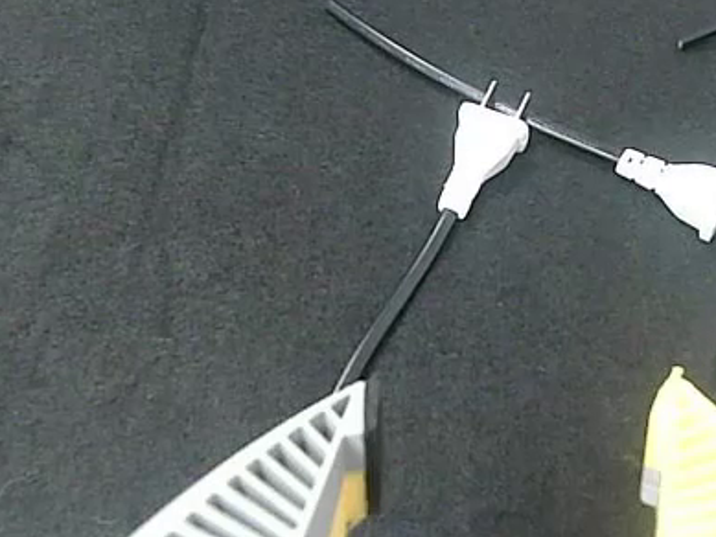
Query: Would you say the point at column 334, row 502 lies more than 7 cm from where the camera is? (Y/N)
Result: Y
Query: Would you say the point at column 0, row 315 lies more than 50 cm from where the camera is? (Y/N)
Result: N
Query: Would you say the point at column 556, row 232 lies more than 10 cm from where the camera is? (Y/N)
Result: Y
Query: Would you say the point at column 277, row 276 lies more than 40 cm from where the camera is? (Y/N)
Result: N
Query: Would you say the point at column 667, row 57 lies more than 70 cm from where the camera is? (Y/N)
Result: N
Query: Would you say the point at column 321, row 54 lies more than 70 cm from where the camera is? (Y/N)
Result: N
